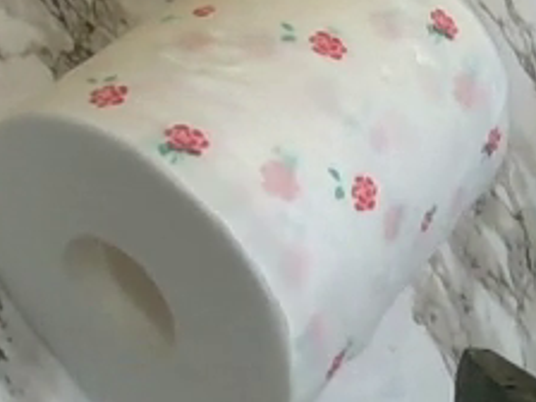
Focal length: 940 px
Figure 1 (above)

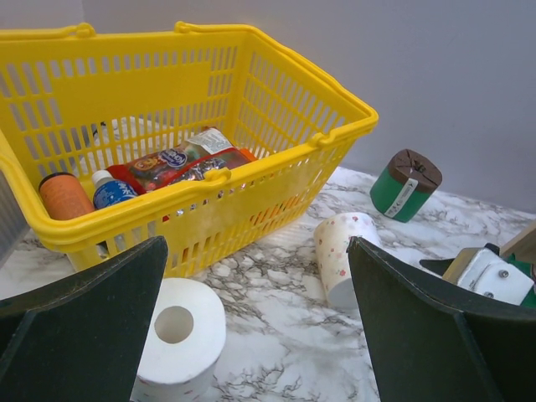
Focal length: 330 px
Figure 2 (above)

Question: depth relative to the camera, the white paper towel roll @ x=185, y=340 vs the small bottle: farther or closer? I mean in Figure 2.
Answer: closer

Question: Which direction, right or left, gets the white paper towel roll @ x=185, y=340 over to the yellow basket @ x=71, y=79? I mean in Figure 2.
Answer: left

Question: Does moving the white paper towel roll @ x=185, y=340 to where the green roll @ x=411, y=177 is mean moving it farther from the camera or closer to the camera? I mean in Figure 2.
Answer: farther

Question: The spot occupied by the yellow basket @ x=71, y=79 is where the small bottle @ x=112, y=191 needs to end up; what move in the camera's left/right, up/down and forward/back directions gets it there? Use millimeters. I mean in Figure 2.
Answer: left 39 mm, up 154 mm and back 38 mm

